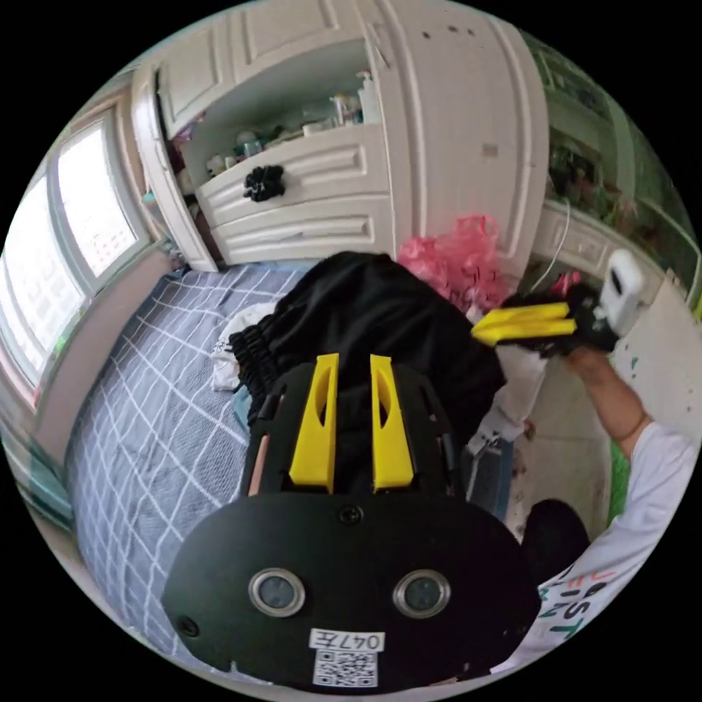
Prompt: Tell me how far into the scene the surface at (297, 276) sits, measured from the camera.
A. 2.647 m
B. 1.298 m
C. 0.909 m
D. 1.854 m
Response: C. 0.909 m

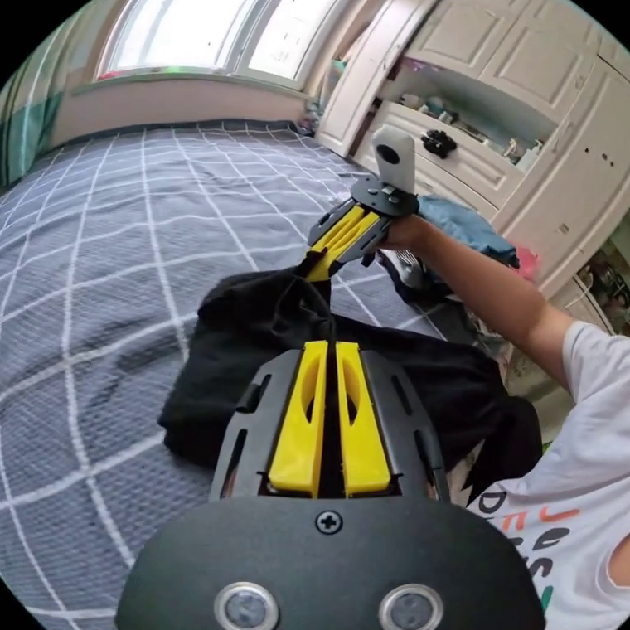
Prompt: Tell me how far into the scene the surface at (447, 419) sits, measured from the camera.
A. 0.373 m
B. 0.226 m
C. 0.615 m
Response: A. 0.373 m

